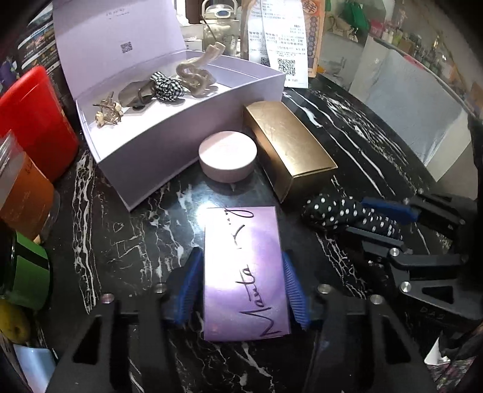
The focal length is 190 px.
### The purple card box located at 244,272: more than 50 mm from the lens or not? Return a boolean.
true

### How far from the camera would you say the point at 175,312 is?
66 mm

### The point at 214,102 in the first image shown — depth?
141 mm

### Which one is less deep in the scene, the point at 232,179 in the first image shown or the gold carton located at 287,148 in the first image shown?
the gold carton located at 287,148 in the first image shown

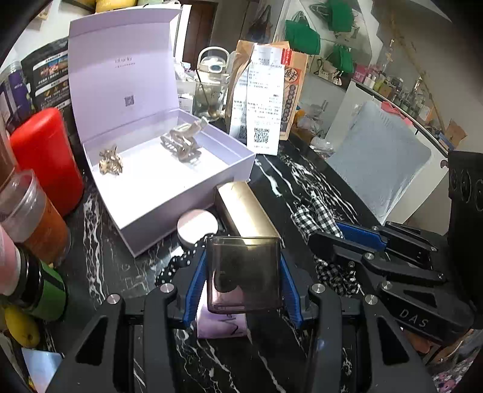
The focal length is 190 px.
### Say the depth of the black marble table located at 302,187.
346 mm

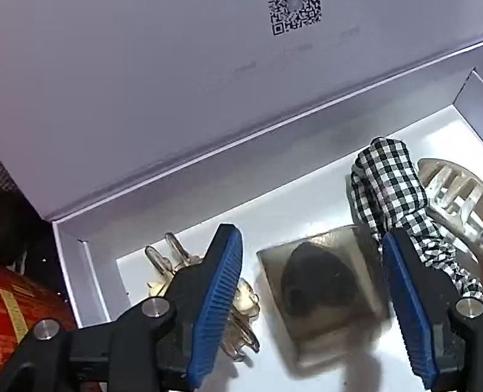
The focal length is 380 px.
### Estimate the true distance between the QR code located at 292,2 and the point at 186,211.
98 mm

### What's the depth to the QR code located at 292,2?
109 mm

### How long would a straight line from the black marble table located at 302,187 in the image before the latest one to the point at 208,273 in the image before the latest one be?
294 mm

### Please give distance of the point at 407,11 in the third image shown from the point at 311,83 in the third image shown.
50 mm

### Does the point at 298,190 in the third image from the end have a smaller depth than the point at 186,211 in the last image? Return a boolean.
true

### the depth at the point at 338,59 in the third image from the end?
1409 mm

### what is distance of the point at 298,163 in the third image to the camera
174 mm

